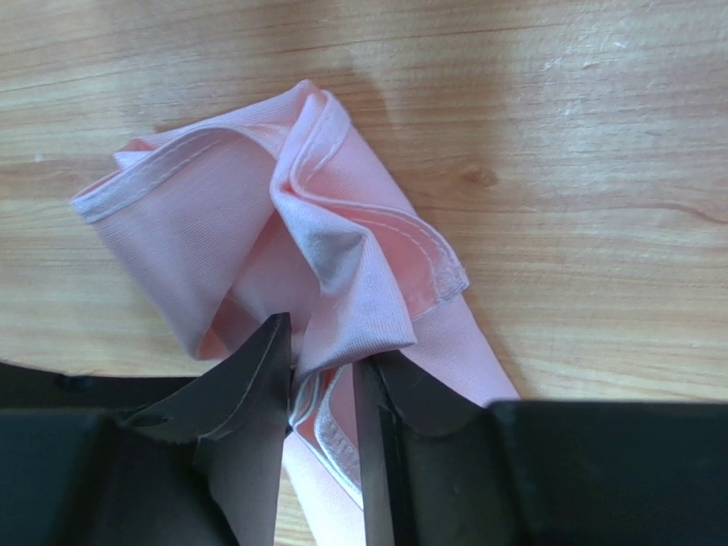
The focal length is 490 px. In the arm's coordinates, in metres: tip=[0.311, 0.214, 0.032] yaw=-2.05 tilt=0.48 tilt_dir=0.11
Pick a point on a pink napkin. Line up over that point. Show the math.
Pink napkin: pixel (252, 214)
Where the gripper would land: (319, 327)
Gap right in the picture ≈ -0.020 m
Gap up in the picture ≈ 0.035 m
Picture right, in the arm's axes = (cos(yaw), sin(yaw)) = (cos(-2.05), sin(-2.05)) = (-0.461, -0.887)
Picture up, in the arm's axes = (-sin(yaw), cos(yaw)) = (0.887, -0.461)
Move = gap right * picture right + gap up * picture up = -0.020 * (-0.461, -0.887) + 0.035 * (0.887, -0.461) = (0.040, 0.002) m
New position = tip + move = (0.311, 0.214) + (0.040, 0.002) = (0.351, 0.216) m
Distance to move = sqrt(0.040^2 + 0.002^2) = 0.040 m
Lined up before the move (within 0.02 m)? 0.040 >= 0.02, so no
